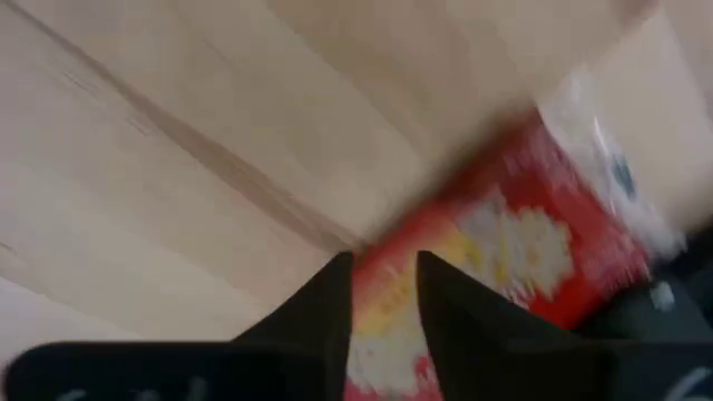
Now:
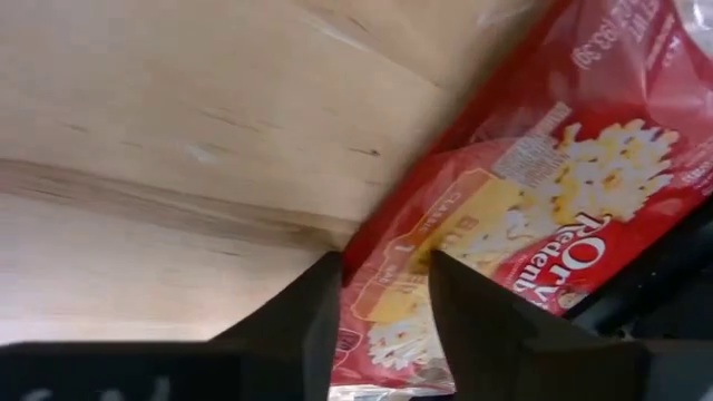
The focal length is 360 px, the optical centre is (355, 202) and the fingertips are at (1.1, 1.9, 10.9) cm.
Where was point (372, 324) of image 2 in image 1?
[357, 333]
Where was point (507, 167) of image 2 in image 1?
[465, 223]
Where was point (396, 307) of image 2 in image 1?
[374, 324]
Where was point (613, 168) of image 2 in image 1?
[531, 245]
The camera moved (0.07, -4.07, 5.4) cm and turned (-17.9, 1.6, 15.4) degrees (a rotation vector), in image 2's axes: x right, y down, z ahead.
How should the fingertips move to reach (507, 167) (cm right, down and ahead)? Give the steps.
In image 1: (465, 223)
Lens distortion: small
With the camera's turn undone = (465, 223) rotated by (17.9, -1.6, -15.4) degrees = (445, 80)
Shift in y = 80 - 167 = -87 px
Pixels from centre = 80 - 202 = -122 px
Depth = (focal length * move down - pixels from centre * move ahead) / shift = (360 * (-4.07) - (-122) * 5.4) / (-87) = (-1465.2 - (-658.8)) / (-87) = -806.4 / (-87) = 9.3 cm
Right of the camera = (x - centre x) * depth / focal length = (507 - 355) * 9.3 / 360 = 3.9 cm
Down from the camera = (y - centre y) * depth / focal length = (167 - 202) * 9.3 / 360 = -0.9 cm
From the fingertips = (right, down, depth) - fingertips = (3.9, -0.9, 9.3) - (1.1, 1.9, 10.9) = (2.8, -2.8, -1.6) cm
Between the fingers? no
